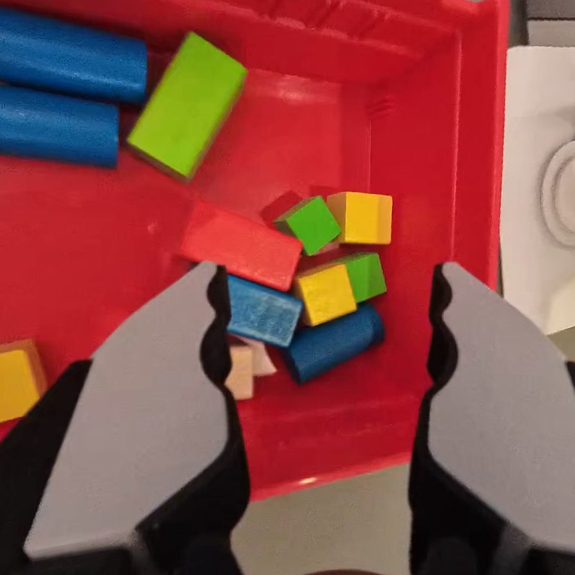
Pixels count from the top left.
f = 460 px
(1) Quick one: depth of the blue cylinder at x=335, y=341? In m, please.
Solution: about 0.271 meters
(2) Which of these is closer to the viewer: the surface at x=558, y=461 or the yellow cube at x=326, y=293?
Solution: the surface at x=558, y=461
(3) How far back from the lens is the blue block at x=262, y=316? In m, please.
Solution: about 0.254 meters
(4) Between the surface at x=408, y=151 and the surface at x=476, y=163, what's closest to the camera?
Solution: the surface at x=476, y=163
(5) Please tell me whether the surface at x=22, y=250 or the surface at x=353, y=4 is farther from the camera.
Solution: the surface at x=22, y=250
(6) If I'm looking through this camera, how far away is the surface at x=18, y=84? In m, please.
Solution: about 0.221 meters
